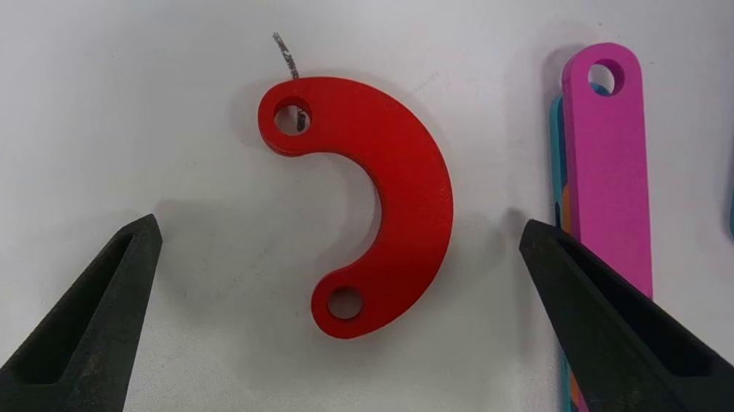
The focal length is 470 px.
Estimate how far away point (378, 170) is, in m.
0.12
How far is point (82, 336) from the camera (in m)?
0.08
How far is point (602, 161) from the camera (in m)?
0.12
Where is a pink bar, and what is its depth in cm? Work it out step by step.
Location: (605, 117)
Edge pixels: (568, 173), (646, 169)
Apparent span = sqrt((646 - 568)**2 + (173 - 169)**2) = 78 px
Actual span ~ 2.1 cm
Distance = focal length * actual span / apparent span = 470 * 2.1 / 78 = 12.7 cm
